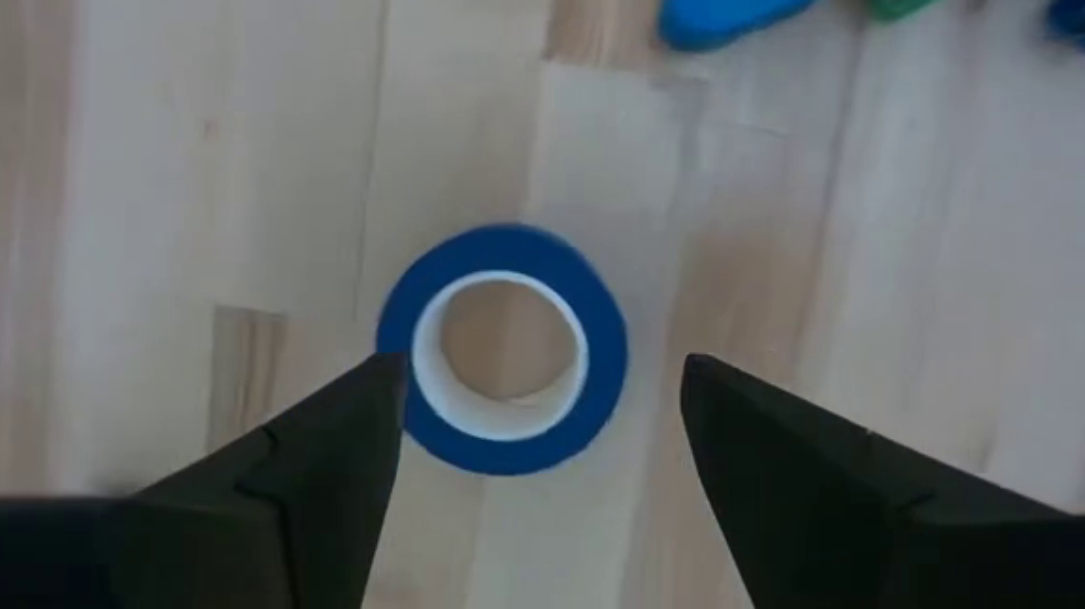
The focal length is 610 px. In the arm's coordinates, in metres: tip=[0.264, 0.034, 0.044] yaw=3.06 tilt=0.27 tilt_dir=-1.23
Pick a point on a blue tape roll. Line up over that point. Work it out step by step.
Blue tape roll: at (502, 349)
Where the gripper would land: (551, 315)
Gap right in the image ≈ -0.014 m
Gap up in the image ≈ -0.010 m
Image right, in the arm's axes = (cos(yaw), sin(yaw)) = (cos(3.06), sin(3.06)) = (-0.997, 0.082)
Image up, in the arm's axes = (-sin(yaw), cos(yaw)) = (-0.082, -0.997)
Move = gap right × image right + gap up × image up = -0.014 × (-0.997, 0.082) + (-0.010) × (-0.082, -0.997) = (0.015, 0.009) m
New position = tip + move = (0.264, 0.034) + (0.015, 0.009) = (0.279, 0.043) m
Distance to move = √(0.015² + 0.009²) = 0.017 m
Lined up already (within 0.02 m)? 0.017 < 0.02, so yes
